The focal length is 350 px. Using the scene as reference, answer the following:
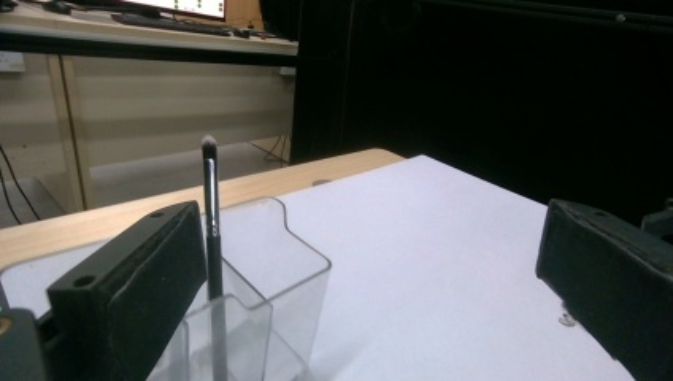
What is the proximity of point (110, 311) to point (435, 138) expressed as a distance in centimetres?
136.8

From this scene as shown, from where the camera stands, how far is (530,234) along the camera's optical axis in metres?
0.46

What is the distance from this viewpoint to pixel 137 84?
1266 mm

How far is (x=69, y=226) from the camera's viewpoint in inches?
13.39

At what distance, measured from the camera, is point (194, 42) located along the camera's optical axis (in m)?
1.34

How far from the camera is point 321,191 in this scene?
0.47 m

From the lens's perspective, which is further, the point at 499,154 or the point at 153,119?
the point at 153,119

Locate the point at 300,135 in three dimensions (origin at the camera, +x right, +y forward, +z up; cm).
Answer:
(-15.9, 151.2, 24.2)

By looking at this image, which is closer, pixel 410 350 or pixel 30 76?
pixel 410 350

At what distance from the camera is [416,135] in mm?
1394

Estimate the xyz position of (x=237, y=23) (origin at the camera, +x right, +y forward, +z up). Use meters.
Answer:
(-0.591, 2.033, 0.996)

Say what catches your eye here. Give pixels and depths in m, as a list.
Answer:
- box (294,286): 0.171 m

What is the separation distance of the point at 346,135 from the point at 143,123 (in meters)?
0.86

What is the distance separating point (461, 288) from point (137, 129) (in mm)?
1382

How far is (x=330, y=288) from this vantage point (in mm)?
301

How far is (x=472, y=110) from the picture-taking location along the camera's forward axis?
47.84 inches

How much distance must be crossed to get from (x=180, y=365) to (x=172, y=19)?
1.71m

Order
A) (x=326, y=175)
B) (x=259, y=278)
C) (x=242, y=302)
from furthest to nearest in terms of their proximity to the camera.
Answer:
(x=326, y=175) → (x=259, y=278) → (x=242, y=302)
